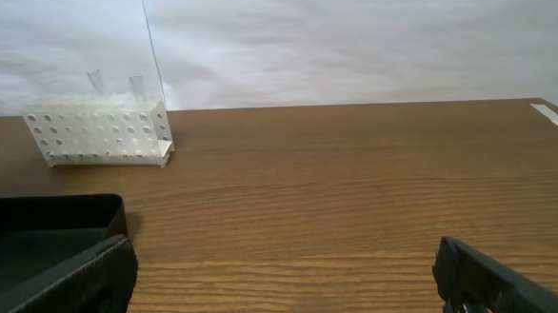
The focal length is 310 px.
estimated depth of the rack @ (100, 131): 0.436 m
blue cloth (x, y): No blue cloth in this image
